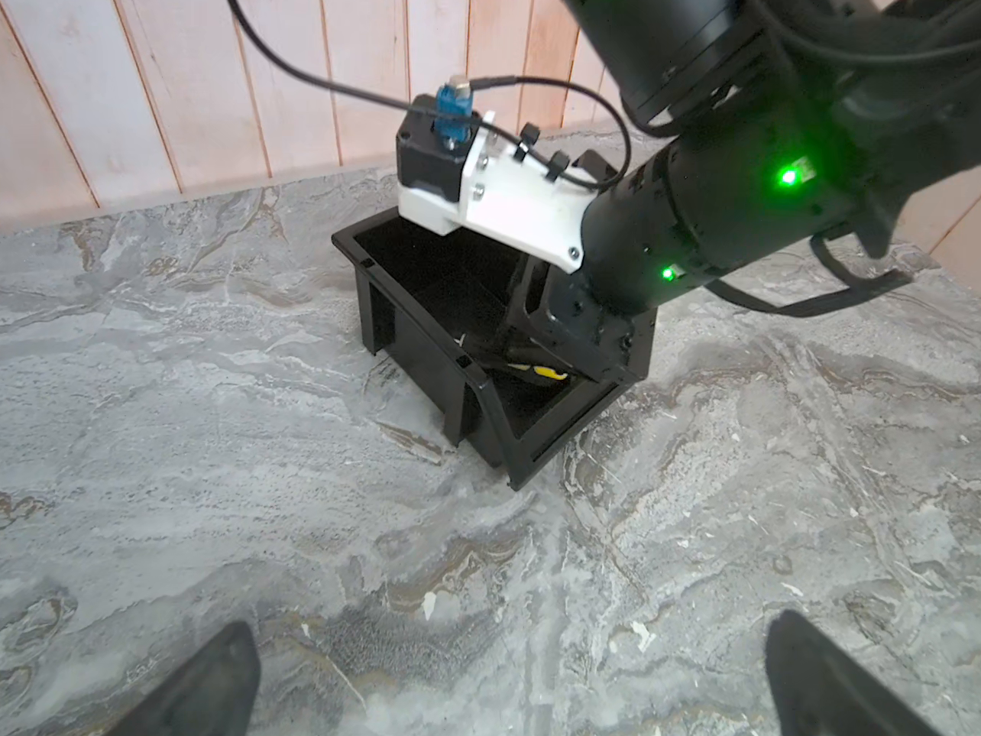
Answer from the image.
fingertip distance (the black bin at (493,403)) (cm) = 17.3
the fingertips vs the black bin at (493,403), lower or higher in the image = lower
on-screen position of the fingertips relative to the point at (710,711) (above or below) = above
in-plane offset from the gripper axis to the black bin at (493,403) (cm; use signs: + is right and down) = (-1.1, 5.7)
